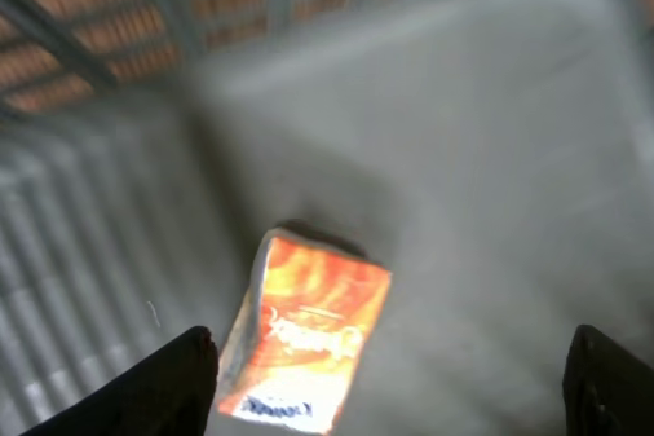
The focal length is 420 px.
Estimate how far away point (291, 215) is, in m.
0.201
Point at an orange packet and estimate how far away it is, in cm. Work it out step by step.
Location: (305, 321)
Endpoints: (238, 315), (358, 359)
Apparent span = √((358 - 238)² + (359 - 315)²) = 128 px
True span ≈ 5.4 cm
Distance = focal length · true span / apparent span = 420 · 5.4 / 128 = 17.7 cm
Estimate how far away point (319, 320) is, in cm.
17.3
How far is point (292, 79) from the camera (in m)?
0.201
